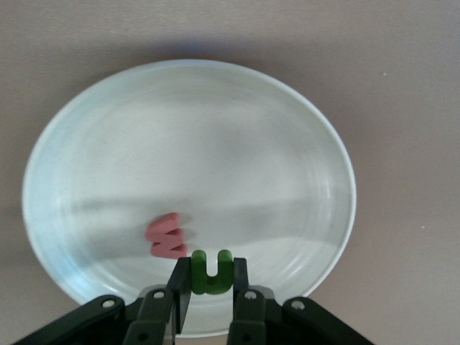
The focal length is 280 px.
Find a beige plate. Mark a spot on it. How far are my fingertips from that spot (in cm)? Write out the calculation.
Where the fingertips would meet: pixel (213, 274), depth ~ 16.4 cm
Beige plate: pixel (216, 144), depth ~ 17.2 cm
Ahead = object depth - fingertip depth = 17.2 - 16.4 = 0.8 cm
Right of the fingertips ~ 0.1 cm
Down from the fingertips ~ -7.8 cm
Distance = sqrt(ahead**2 + right**2 + down**2) = sqrt(0.8**2 + 0.1**2 + (-7.8)**2) = 7.8 cm
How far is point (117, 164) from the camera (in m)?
0.17
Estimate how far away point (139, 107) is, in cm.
15.5
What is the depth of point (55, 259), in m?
0.17
